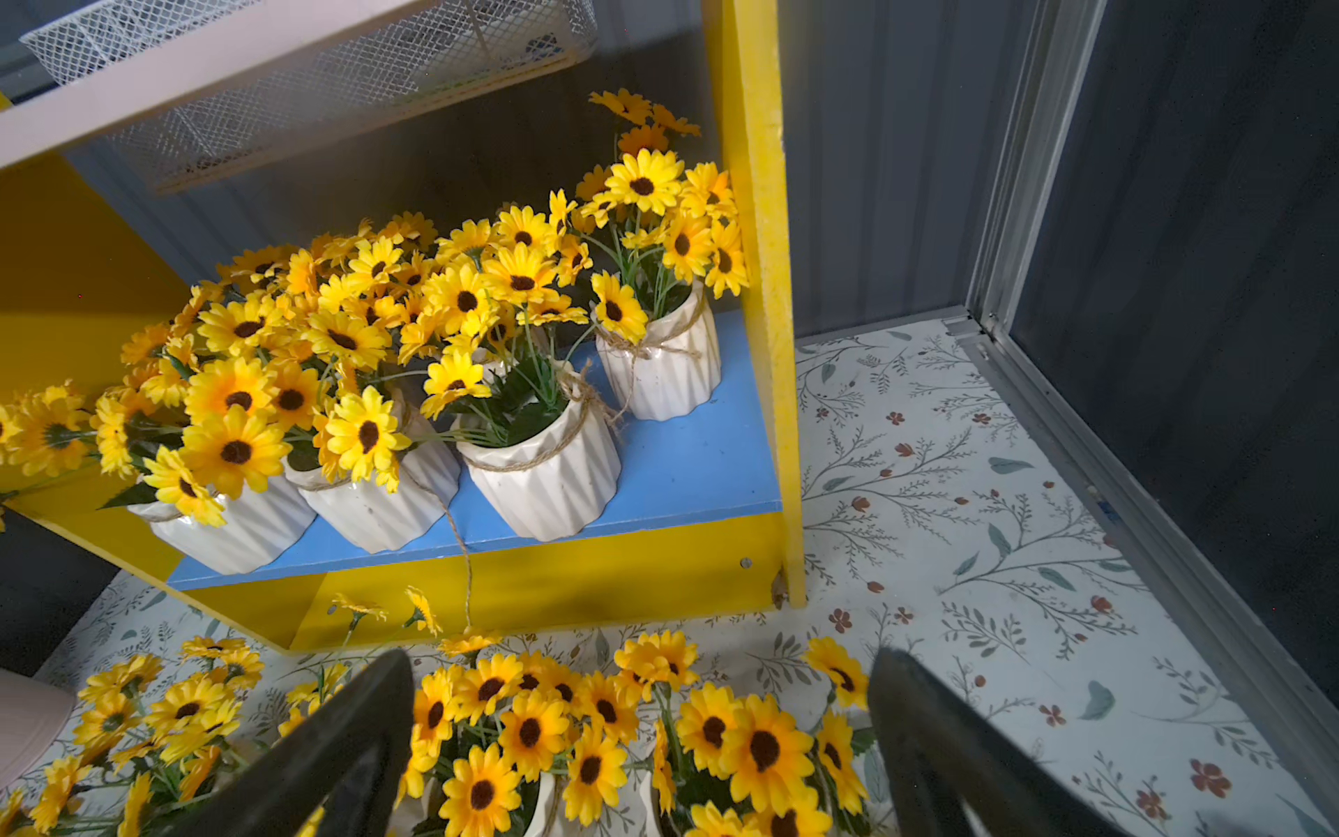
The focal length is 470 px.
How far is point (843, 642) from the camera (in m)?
0.362
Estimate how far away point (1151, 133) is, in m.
0.362
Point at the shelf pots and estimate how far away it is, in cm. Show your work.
Location: (550, 480)
Edge pixels: (489, 500), (613, 445)
Size in the image = sqrt((613 - 489)^2 + (500 - 445)^2) = 136 px
True size: about 8.4 cm
Distance = focal length * true size / size in the image = 470 * 8.4 / 136 = 29.0 cm
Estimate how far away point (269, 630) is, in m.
0.460
